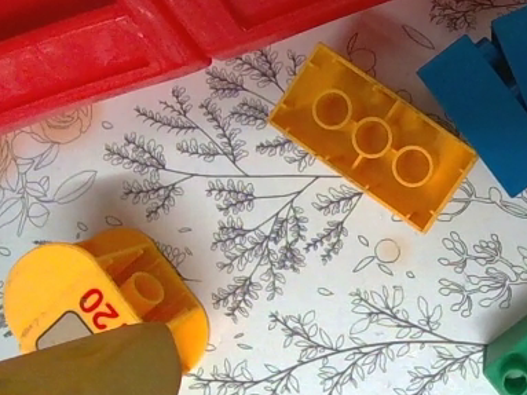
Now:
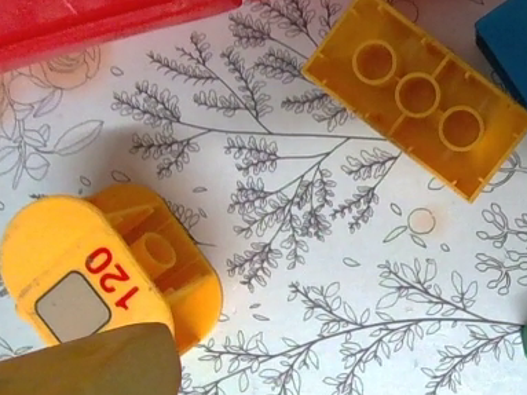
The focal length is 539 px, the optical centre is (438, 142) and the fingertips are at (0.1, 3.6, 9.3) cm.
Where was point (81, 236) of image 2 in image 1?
[75, 278]
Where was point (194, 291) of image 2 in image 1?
[182, 324]
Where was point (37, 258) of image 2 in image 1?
[37, 300]
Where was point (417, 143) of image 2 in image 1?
[373, 181]
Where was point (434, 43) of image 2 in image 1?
[384, 90]
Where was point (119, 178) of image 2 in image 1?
[112, 222]
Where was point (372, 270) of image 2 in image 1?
[344, 298]
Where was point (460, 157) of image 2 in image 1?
[413, 192]
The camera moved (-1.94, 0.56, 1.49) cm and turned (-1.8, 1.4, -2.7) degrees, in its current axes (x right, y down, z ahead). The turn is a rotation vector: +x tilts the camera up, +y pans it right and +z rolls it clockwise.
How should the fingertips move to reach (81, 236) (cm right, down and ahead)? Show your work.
Same point in image 1: (75, 278)
Lens distortion: small
Without the rotation = (75, 278) rotated by (1.8, -1.4, 2.7) degrees = (52, 245)
Disparity in x = 52 - 81 = -29 px
Pixels from centre = 52 - 438 = -386 px
Depth = (focal length · move right - pixels from centre · move ahead) / disparity = (539 · (-1.94) - (-386) · 1.49) / (-29) = (-1045.66 - (-575.14)) / (-29) = -470.52 / (-29) = 16.2 cm
Right of the camera = (x - centre x) · depth / focal length = (81 - 438) · 16.2 / 539 = -10.7 cm
Down from the camera = (y - centre y) · depth / focal length = (236 - 142) · 16.2 / 539 = 2.8 cm
From the fingertips = (right, down, depth) - fingertips = (-10.7, 2.8, 16.2) - (0.1, 3.6, 9.3) = (-10.8, -0.8, 6.9) cm
Between the fingers? no
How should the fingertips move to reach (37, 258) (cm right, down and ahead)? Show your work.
Same point in image 1: (37, 300)
Lens distortion: too large to triangulate
Estimated depth ≈ 15.7 cm
Right of the camera ≈ -11.9 cm
Down from the camera ≈ 3.4 cm
From the fingertips = (right, down, depth) - fingertips = (-11.9, 3.4, 15.7) - (0.1, 3.6, 9.3) = (-12.0, -0.2, 6.4) cm
Between the fingers? no
